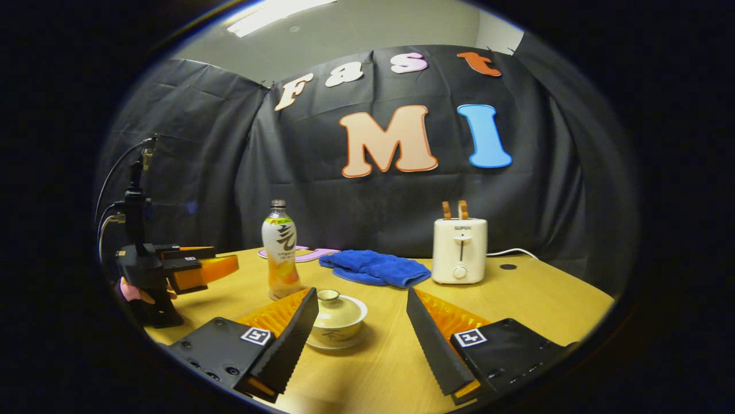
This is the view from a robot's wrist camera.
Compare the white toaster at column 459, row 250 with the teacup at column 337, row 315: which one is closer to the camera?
the teacup

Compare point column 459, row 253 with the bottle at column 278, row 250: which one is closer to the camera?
the bottle at column 278, row 250

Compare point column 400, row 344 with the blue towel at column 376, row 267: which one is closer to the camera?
point column 400, row 344

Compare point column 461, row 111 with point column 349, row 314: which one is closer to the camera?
point column 349, row 314

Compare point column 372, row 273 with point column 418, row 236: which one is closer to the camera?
point column 372, row 273

